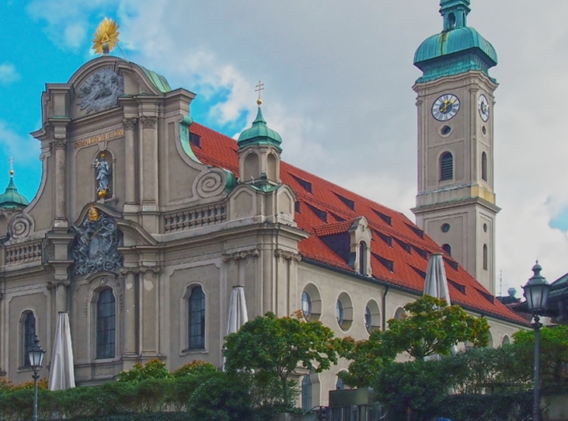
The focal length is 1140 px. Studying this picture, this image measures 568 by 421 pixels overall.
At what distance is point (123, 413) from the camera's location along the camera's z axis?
36698 mm

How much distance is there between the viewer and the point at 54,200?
5506cm

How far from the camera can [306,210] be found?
184 feet

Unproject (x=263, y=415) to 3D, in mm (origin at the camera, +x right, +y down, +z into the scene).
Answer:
(-582, 5895, 32668)

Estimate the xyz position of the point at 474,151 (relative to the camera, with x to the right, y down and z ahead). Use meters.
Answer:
(12.25, -3.77, 73.43)

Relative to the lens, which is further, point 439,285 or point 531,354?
point 439,285

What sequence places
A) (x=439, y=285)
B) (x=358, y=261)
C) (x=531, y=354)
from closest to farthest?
(x=531, y=354)
(x=439, y=285)
(x=358, y=261)

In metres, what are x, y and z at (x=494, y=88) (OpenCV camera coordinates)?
(14.11, -8.15, 76.56)

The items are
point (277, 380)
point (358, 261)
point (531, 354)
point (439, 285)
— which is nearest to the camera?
point (531, 354)

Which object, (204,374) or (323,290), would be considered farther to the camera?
(323,290)

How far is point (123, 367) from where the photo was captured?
49.9 metres

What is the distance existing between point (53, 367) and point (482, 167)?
1448 inches

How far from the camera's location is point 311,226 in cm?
5433

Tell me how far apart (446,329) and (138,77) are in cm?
2042

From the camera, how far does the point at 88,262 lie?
5295 centimetres

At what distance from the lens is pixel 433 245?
7177 centimetres

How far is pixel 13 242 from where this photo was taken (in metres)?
56.9

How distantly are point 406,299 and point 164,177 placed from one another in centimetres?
1458

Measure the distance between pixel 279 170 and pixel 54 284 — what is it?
39.5ft

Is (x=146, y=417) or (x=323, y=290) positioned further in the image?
(x=323, y=290)

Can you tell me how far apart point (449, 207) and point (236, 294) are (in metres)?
33.1

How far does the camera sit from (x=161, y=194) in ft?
169

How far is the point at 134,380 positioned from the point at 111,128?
619 inches
